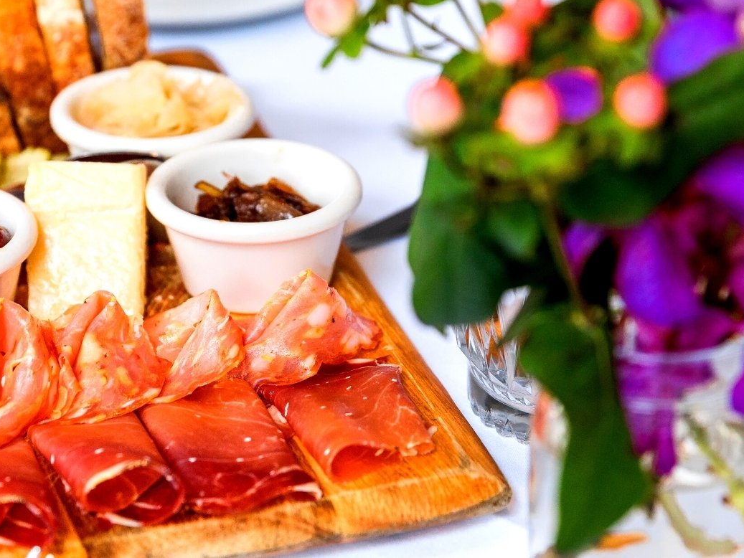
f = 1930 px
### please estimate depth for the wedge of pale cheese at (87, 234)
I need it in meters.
As far as I can tell, the wedge of pale cheese at (87, 234) is 0.626 metres from the camera.

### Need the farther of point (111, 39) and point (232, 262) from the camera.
Given point (111, 39) and point (232, 262), the farther one from the lens is point (111, 39).

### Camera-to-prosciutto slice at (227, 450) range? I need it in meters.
The distance between the lens and the prosciutto slice at (227, 450) is 0.546 metres.

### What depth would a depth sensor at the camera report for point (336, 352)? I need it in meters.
The distance between the camera and point (336, 352) comes out to 0.580 metres.

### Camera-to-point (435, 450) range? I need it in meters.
Measured from the camera, point (435, 450) is 0.559 metres away.

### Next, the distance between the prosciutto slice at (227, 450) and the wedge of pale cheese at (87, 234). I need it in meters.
The vector from the prosciutto slice at (227, 450) to the wedge of pale cheese at (87, 234) has a length of 0.112 metres.

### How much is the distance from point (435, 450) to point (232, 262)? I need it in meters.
The estimated distance from point (232, 262) to point (435, 450) is 0.104 metres.

